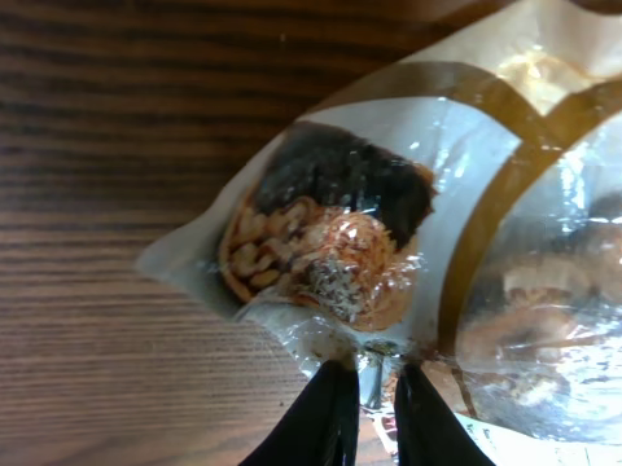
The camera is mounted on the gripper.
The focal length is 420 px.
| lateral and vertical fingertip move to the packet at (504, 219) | right by 0.02 m; up by 0.04 m |
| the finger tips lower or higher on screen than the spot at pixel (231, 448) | higher |
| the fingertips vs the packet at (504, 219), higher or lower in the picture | lower |
